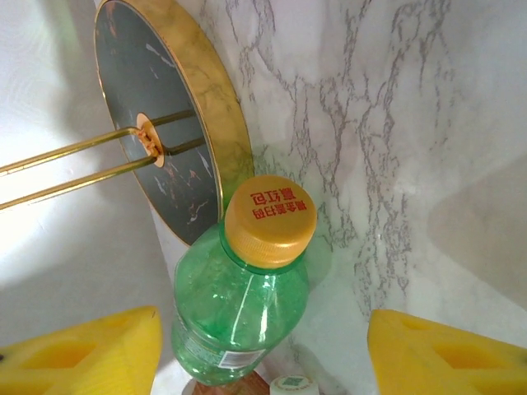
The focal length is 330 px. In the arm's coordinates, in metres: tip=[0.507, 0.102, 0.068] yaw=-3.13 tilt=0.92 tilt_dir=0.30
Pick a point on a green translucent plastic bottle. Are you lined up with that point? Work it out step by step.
Green translucent plastic bottle: pixel (240, 287)
Going straight down, the gripper lands at: (375, 245)
Gap right in the image ≈ -0.025 m
Gap up in the image ≈ -0.015 m
Image right, in the arm's axes = (cos(yaw), sin(yaw)) = (cos(-3.13), sin(-3.13)) = (-1.000, -0.012)
Image up, in the arm's axes = (-sin(yaw), cos(yaw)) = (0.012, -1.000)
Move = gap right * image right + gap up * image up = -0.025 * (-1.000, -0.012) + (-0.015) * (0.012, -1.000) = (0.025, 0.015) m
Goal = tip + move = (0.507, 0.102) + (0.025, 0.015) = (0.532, 0.117) m
Length of the move = sqrt(0.025^2 + 0.015^2) = 0.029 m
Lined up (within 0.02 m)? 0.029 >= 0.02, so no
